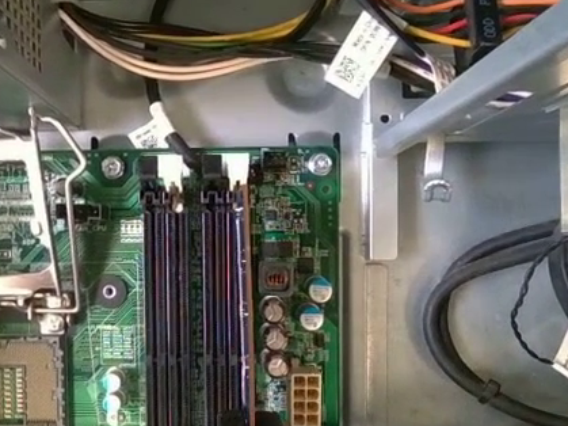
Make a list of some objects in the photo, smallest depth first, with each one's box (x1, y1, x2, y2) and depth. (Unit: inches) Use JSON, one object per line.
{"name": "metal bracket", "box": [423, 134, 453, 202], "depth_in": 6.1}
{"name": "metal bracket", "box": [359, 79, 400, 262], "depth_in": 7.4}

